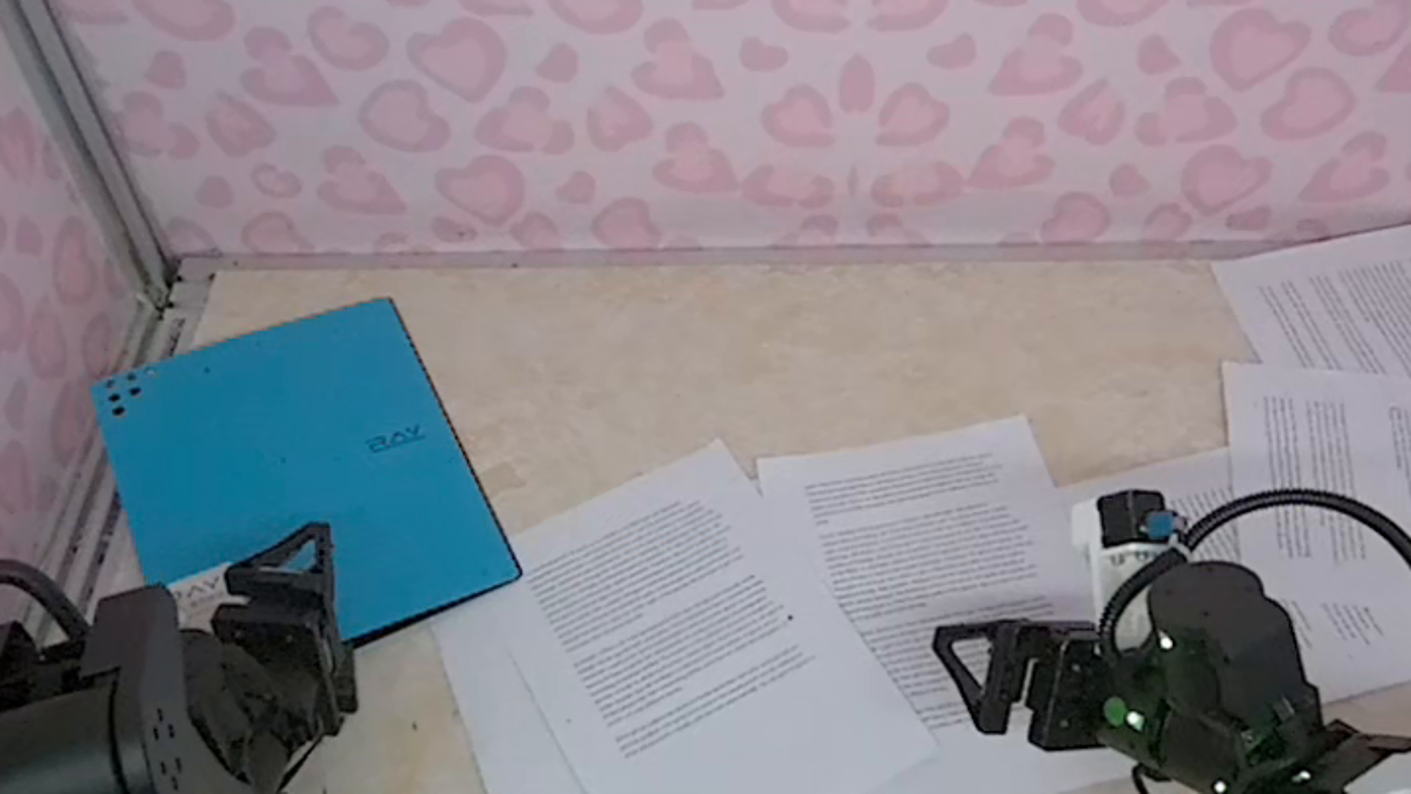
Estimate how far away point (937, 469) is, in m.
1.095
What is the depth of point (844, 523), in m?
1.064
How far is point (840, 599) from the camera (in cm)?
101.8
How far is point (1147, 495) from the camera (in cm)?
82.8
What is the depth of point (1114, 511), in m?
0.829
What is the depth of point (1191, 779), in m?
0.757
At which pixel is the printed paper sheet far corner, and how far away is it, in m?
(1339, 302), 1.206 m
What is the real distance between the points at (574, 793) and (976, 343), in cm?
48.1
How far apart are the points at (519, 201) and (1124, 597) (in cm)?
65.1
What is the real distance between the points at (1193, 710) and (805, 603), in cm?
34.3
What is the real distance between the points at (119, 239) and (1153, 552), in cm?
87.8
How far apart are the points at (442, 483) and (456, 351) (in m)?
0.124
